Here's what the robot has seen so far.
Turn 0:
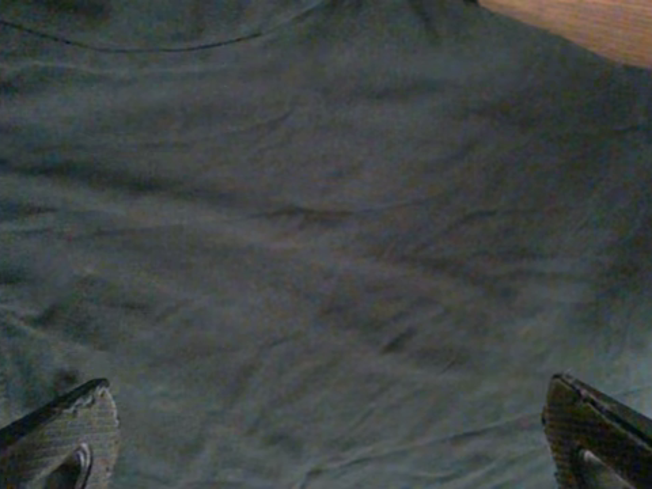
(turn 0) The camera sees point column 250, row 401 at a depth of 21.7cm.
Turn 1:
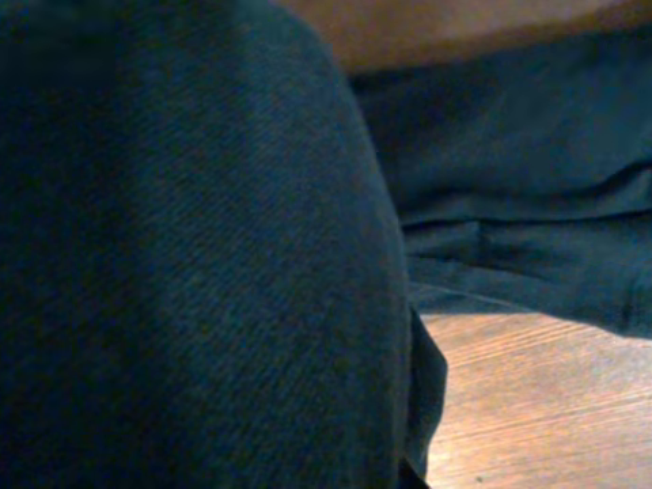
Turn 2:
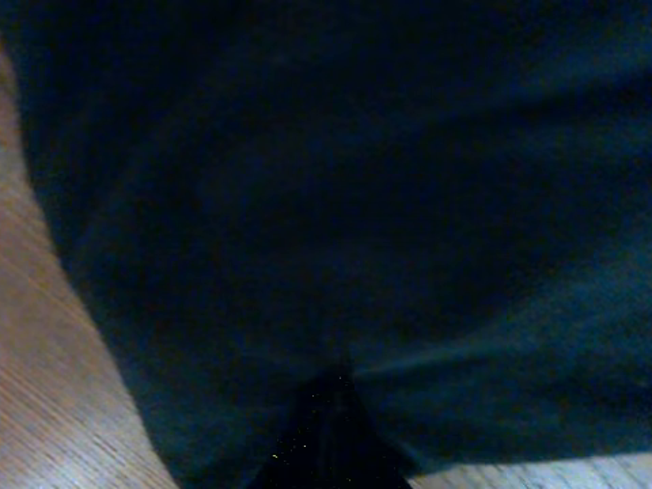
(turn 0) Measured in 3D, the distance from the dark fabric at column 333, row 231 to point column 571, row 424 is 14.2cm.
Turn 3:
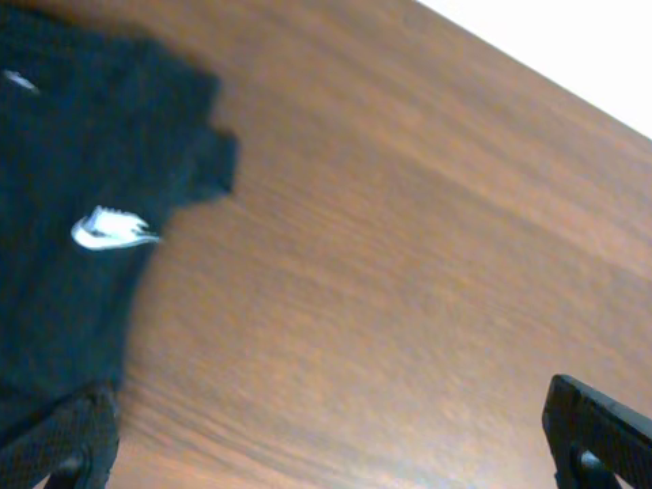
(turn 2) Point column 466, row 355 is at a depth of 9.4cm.
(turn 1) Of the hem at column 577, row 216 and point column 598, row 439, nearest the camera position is the hem at column 577, row 216.
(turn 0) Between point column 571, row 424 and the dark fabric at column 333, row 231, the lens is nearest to point column 571, row 424.
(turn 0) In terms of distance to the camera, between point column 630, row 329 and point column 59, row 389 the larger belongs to point column 630, row 329.
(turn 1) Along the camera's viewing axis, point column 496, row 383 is 21.5cm out.
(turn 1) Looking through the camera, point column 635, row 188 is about 15.8cm away.
